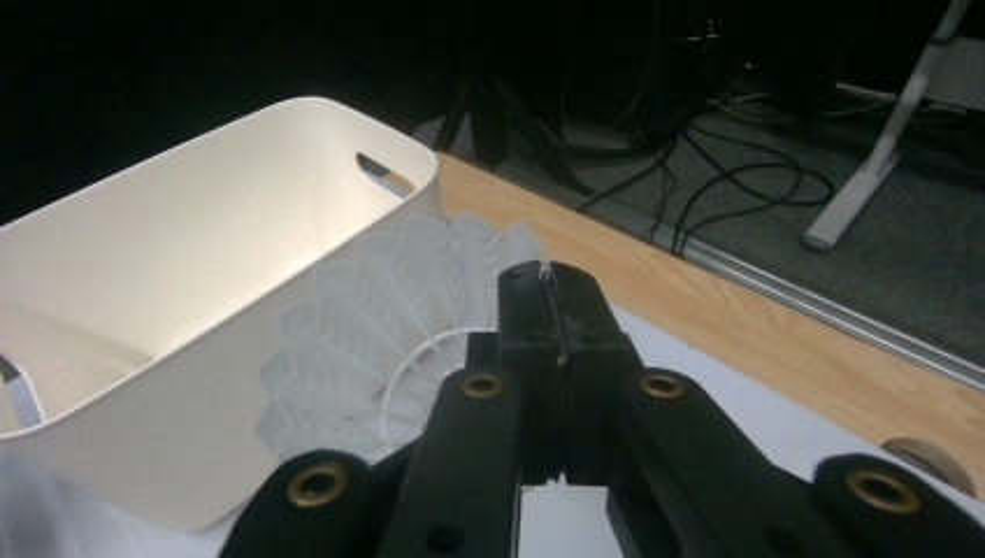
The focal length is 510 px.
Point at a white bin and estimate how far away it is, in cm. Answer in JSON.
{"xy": [154, 266], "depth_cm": 37.2}
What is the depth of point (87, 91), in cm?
98.6
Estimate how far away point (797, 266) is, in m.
1.259
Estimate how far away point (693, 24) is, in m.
1.605
